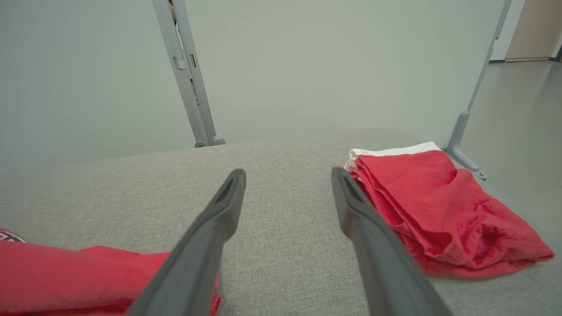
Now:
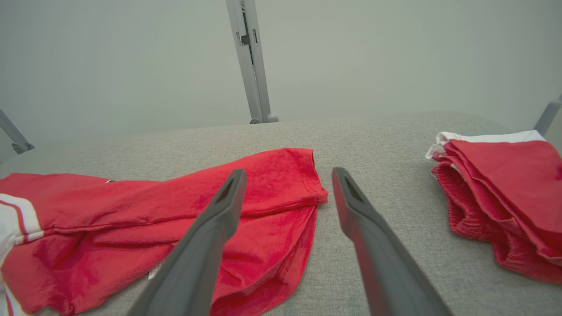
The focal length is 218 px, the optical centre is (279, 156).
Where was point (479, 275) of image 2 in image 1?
hidden
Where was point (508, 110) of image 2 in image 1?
[426, 123]
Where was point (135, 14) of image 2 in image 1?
[60, 37]
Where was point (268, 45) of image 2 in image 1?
[207, 70]
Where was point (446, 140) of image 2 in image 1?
[356, 156]
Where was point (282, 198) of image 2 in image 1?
hidden
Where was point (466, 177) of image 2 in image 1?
[369, 188]
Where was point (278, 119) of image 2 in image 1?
[224, 141]
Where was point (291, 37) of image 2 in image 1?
[230, 62]
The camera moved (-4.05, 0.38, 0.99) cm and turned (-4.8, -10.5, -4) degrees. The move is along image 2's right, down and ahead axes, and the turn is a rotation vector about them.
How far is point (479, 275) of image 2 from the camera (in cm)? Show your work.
Match in image 1: hidden, so can't triangulate
Depth ~ 16.5 cm
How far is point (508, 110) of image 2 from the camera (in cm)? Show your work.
Match in image 1: (426, 123)
Lens distortion: too large to triangulate
Depth ~ 67.0 cm
